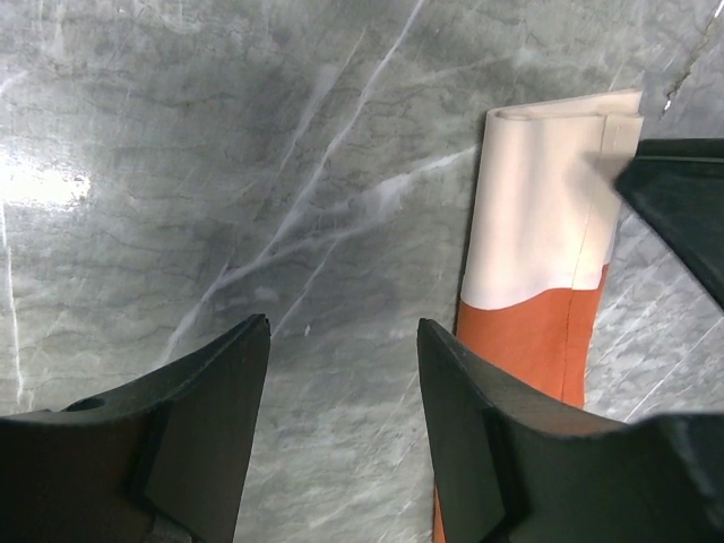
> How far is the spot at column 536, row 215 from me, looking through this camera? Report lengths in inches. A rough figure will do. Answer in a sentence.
From the viewpoint of this photo, the spot at column 536, row 215 is 7 inches away.
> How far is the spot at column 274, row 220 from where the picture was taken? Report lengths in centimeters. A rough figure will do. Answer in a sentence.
The spot at column 274, row 220 appears at a camera distance of 15 centimeters.
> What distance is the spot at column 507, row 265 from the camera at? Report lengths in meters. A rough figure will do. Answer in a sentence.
From the viewpoint of this photo, the spot at column 507, row 265 is 0.18 meters away.
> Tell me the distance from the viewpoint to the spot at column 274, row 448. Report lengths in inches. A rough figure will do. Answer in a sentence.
Relative to the camera, the spot at column 274, row 448 sits at a depth of 7 inches.
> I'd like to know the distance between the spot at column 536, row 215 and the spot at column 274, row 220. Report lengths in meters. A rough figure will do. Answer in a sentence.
Measured point to point, the spot at column 536, row 215 and the spot at column 274, row 220 are 0.10 meters apart.
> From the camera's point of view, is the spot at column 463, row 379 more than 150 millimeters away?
no
